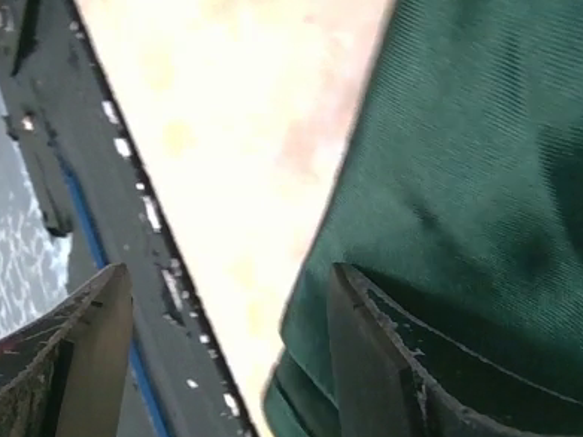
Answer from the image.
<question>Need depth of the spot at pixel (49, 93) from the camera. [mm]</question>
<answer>308</answer>
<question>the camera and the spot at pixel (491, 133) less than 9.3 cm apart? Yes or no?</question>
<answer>no</answer>
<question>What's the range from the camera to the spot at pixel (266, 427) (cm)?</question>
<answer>20.8</answer>
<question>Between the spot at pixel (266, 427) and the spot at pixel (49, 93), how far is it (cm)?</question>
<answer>19.7</answer>
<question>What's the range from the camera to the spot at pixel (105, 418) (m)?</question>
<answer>0.116</answer>
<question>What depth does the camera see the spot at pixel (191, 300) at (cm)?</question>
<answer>23.2</answer>
